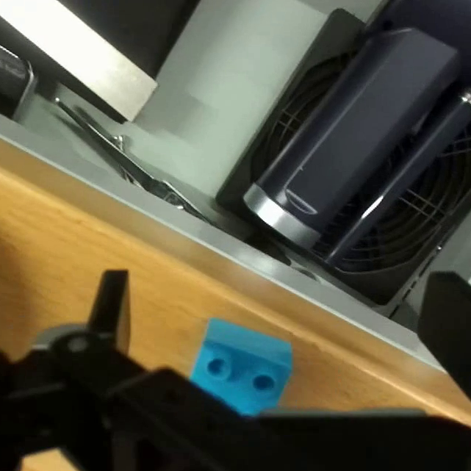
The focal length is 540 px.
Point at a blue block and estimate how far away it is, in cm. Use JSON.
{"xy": [242, 369], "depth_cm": 19.5}
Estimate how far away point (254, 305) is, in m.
0.206
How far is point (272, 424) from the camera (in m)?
0.091
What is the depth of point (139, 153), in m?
0.346
